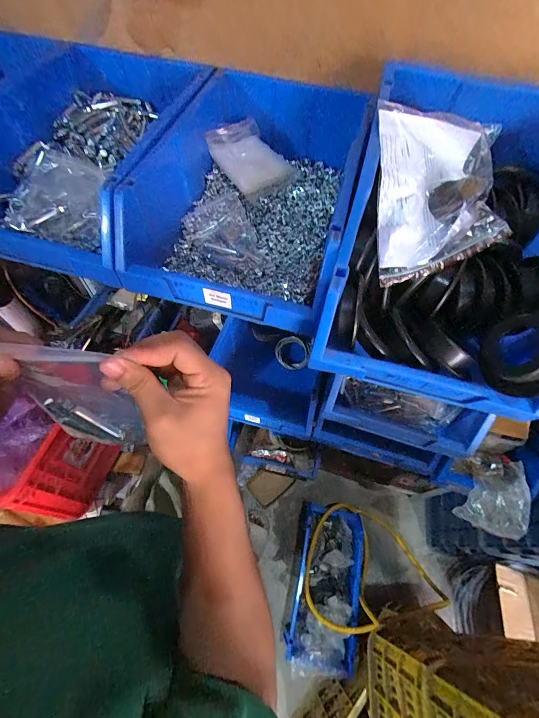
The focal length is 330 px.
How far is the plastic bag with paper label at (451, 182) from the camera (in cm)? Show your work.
Endpoints: (389, 102), (389, 287)
Actual size: about 24.2 cm
Size in the image = 287 - 102 = 185 px
Distance = focal length * actual size / size in the image = 330 * 24.2 / 185 = 43.2 cm
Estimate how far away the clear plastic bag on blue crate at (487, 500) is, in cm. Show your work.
Endpoints: (506, 460), (506, 539)
Actual size: about 17.9 cm
Size in the image = 539 - 460 = 79 px
Distance = focal length * actual size / size in the image = 330 * 17.9 / 79 = 74.8 cm
